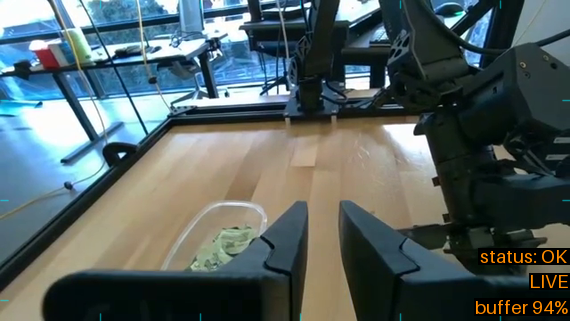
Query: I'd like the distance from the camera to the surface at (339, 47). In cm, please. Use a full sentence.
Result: The camera sees the surface at (339, 47) at a depth of 94.8 centimeters.
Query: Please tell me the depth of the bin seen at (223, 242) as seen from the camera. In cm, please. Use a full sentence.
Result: Looking through the camera, the bin seen at (223, 242) is about 37.1 centimeters away.
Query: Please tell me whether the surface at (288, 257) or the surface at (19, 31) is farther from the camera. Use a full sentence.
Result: Of the two, the surface at (288, 257) and the surface at (19, 31), the farther is the surface at (19, 31).
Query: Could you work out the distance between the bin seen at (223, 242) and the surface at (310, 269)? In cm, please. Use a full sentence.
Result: The segment joining the bin seen at (223, 242) and the surface at (310, 269) has a length of 11.6 centimeters.
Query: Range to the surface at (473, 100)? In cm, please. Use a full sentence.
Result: The estimated depth of the surface at (473, 100) from the camera is 25.4 centimeters.
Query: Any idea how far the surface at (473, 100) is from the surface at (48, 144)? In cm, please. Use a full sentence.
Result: Going straight from the surface at (473, 100) to the surface at (48, 144) covers 388.1 centimeters.
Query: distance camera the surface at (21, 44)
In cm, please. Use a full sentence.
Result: The distance between the lens and the surface at (21, 44) is 321.1 centimeters.
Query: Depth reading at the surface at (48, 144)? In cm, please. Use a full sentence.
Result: Measured from the camera, the surface at (48, 144) is 303.1 centimeters away.
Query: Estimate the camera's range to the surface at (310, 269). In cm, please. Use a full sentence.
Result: Seen from the camera, the surface at (310, 269) lies at a depth of 34.6 centimeters.
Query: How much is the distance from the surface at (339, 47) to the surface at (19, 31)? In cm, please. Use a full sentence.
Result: The vector from the surface at (339, 47) to the surface at (19, 31) has a length of 396.7 centimeters.
